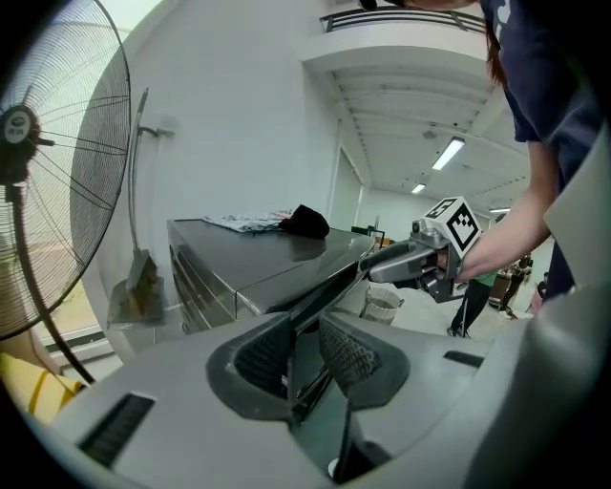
When the point at [285, 183] and the point at [415, 145] are compared by distance to the camera, the closer is the point at [285, 183].
From the camera's viewpoint, the farther of the point at [218, 238] and the point at [372, 312] is the point at [372, 312].
A string stretched from the point at [372, 312] to the point at [415, 145] would measure 11.9 feet.
As for the point at [399, 150] and the point at [264, 148], the farther away is the point at [399, 150].
In this image, the depth of the point at [400, 179] is roughly 15.4 feet.
The segment joining the point at [285, 183] and the point at [218, 238] has a length of 3.9 feet.
